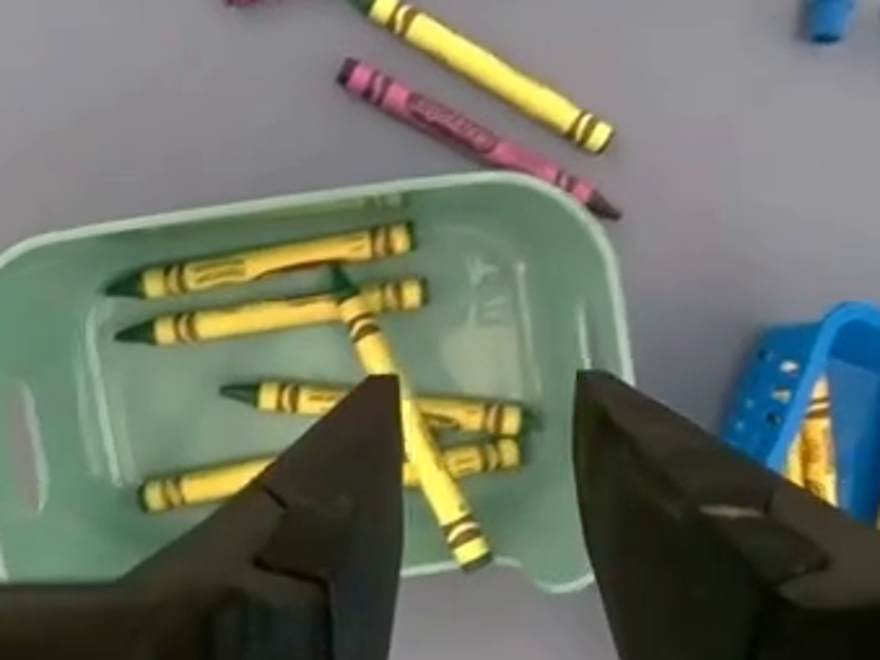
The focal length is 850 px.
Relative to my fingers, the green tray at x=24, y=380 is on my left.
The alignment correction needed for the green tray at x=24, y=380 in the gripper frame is 11 centimeters to the left and 4 centimeters down.
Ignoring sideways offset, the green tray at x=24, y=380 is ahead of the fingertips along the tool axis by 10 centimeters.
